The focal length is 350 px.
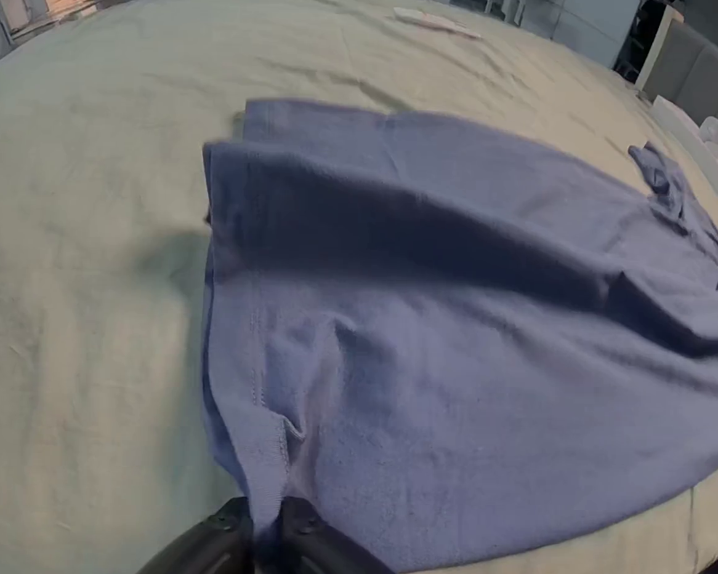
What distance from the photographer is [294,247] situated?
14.8 cm

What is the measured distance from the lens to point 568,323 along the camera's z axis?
0.557 feet

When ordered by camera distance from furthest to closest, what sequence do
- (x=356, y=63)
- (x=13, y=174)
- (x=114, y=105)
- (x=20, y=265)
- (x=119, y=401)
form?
(x=356, y=63) > (x=114, y=105) > (x=13, y=174) > (x=20, y=265) > (x=119, y=401)

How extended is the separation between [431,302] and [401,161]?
0.101m

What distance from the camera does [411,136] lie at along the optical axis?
23.2cm

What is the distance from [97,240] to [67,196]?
0.194 feet

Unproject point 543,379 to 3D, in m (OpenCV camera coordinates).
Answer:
(0.089, 0.039, 0.150)

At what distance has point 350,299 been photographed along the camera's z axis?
15.0 cm

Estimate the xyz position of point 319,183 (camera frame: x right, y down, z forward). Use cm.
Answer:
(-1.5, -4.2, 14.0)

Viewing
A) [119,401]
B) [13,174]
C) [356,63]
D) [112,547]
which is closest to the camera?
[112,547]

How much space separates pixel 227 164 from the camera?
134mm

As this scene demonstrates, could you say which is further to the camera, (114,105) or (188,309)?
(114,105)

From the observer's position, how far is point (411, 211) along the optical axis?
150mm

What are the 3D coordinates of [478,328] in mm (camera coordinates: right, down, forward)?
(55, 17, 155)

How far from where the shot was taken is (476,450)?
0.415 ft

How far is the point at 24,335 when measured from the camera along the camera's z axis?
112 mm

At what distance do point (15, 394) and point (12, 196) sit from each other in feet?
0.546

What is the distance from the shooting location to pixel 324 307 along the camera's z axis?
145mm

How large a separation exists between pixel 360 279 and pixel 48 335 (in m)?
0.148

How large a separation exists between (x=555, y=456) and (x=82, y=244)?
258mm

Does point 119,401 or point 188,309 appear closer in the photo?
point 119,401

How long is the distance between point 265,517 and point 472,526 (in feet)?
0.270
